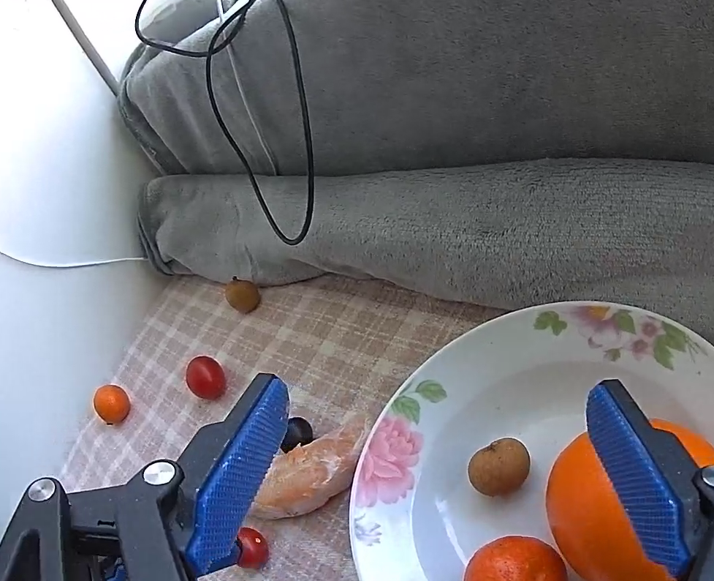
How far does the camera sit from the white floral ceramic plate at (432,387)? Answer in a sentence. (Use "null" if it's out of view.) The white floral ceramic plate at (432,387) is at a depth of 8.3 inches.
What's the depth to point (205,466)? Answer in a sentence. Along the camera's viewing axis, point (205,466) is 3.2 inches out.
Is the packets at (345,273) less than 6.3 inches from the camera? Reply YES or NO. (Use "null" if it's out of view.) null
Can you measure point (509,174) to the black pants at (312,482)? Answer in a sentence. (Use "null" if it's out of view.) null
